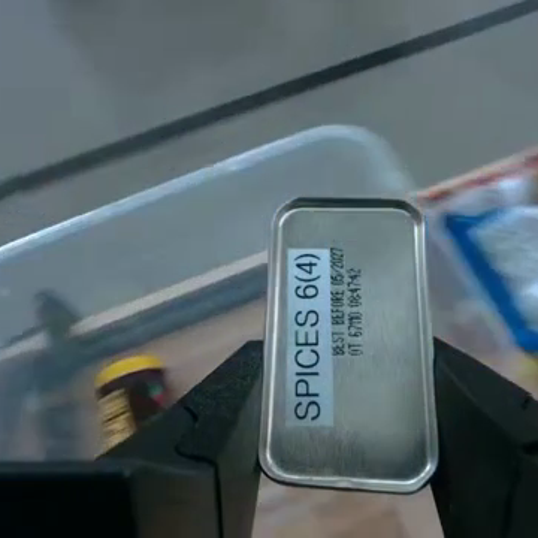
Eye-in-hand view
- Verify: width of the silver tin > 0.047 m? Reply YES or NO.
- NO
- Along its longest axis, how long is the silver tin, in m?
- 0.057 m
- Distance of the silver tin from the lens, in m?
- 0.086 m
